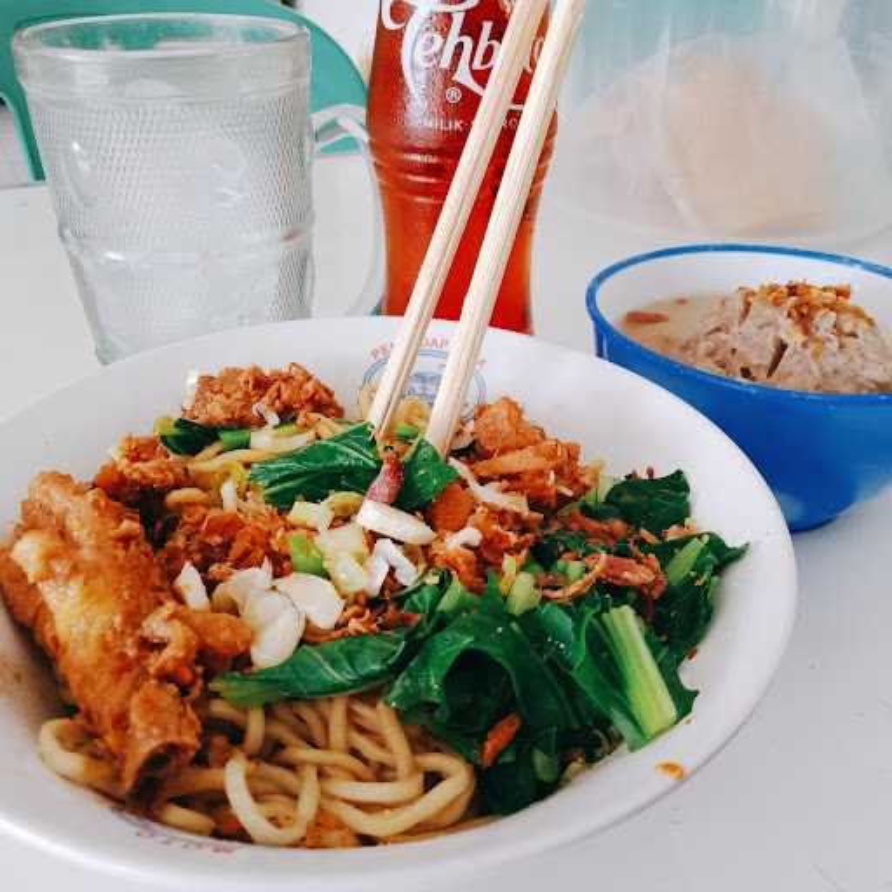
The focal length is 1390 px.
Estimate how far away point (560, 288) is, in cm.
56.7
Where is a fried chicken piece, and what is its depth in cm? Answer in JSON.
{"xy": [263, 392], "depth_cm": 38.7}
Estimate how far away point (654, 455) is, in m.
0.375
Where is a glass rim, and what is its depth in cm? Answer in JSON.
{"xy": [173, 51], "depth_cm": 41.6}
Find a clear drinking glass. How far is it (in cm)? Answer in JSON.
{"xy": [175, 168], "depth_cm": 42.3}
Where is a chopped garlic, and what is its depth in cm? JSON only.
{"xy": [394, 523], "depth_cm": 33.8}
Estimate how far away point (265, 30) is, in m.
0.452
